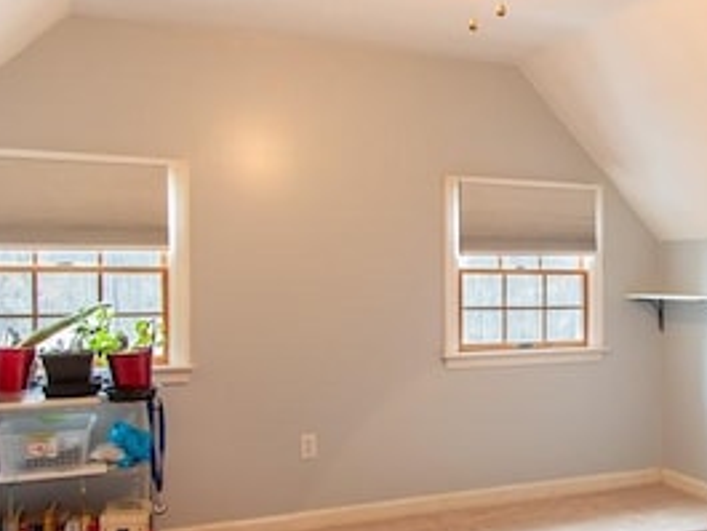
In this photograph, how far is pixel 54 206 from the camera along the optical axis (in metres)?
4.08

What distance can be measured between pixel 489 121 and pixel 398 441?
1805mm

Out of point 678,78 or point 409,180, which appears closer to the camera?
point 678,78

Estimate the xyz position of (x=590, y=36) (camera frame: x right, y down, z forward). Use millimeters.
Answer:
(1154, -1111, 3940)

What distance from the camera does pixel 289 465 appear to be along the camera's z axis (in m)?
4.27

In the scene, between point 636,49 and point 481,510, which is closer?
point 636,49

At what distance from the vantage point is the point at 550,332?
15.9 feet

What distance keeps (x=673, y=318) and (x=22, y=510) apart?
3503 mm

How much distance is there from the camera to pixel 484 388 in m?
4.56

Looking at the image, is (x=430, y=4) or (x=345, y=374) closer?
(x=430, y=4)

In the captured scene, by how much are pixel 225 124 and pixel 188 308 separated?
90 centimetres

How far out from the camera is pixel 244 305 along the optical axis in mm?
4232

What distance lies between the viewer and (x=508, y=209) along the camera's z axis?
464cm

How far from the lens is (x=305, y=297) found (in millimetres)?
4317

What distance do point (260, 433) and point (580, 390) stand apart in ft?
5.98

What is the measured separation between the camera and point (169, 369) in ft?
13.5

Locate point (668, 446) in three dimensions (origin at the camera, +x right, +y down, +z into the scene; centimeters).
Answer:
(191, 110, 479)

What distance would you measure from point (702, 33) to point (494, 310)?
2.00 m

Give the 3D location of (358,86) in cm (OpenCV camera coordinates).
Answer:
(5, -91, 439)

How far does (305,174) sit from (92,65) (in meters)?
1.05

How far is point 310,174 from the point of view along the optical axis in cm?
433
